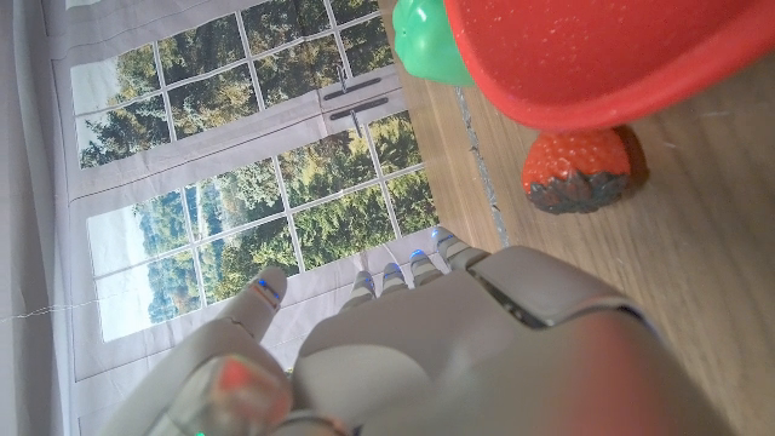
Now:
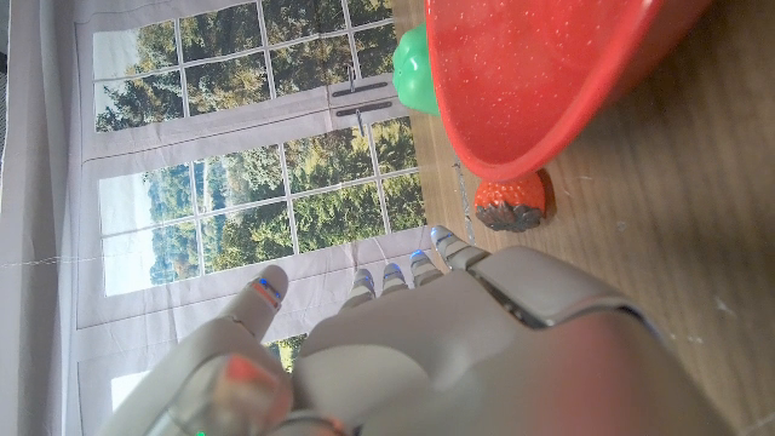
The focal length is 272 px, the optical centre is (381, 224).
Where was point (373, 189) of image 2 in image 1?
[377, 192]
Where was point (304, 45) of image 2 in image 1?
[289, 51]
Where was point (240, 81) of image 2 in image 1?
[226, 97]
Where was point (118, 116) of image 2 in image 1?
[102, 150]
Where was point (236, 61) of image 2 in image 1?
[220, 76]
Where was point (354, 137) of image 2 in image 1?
[351, 140]
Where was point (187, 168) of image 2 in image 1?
[178, 195]
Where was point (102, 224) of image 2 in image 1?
[94, 265]
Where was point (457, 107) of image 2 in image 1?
[491, 53]
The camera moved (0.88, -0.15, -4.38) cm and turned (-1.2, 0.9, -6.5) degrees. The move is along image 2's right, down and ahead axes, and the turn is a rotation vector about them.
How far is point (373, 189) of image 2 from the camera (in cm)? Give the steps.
In image 1: (377, 192)
Lens distortion: small
Corrected for the turn = (377, 192) rotated by (1.2, -0.9, 6.5) degrees = (377, 186)
Shift in x = 377 − 373 = 4 px, too small to triangulate
Depth ≈ 58.4 cm
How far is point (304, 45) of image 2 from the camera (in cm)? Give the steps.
In image 1: (289, 51)
Lens distortion: small, but non-square pixels can throw off triangulation
Depth ≈ 62.1 cm
